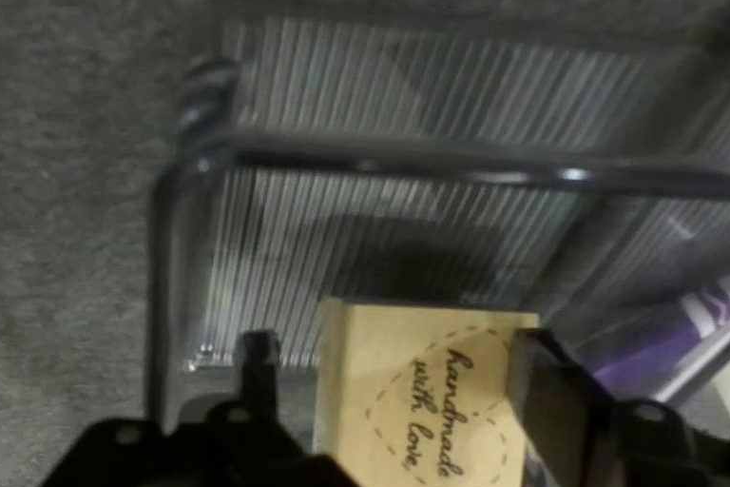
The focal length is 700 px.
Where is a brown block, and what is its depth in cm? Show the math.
Position in the image: (429, 409)
Edge pixels: (316, 406), (519, 418)
Span in pixels = √((519 − 316)² + (418 − 406)²) = 203 px
True span ≈ 4.7 cm
Depth = focal length × true span / span in pixels = 700 × 4.7 / 203 = 16.2 cm
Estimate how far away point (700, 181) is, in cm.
16.1
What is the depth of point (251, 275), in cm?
17.3
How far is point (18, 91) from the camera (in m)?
0.134
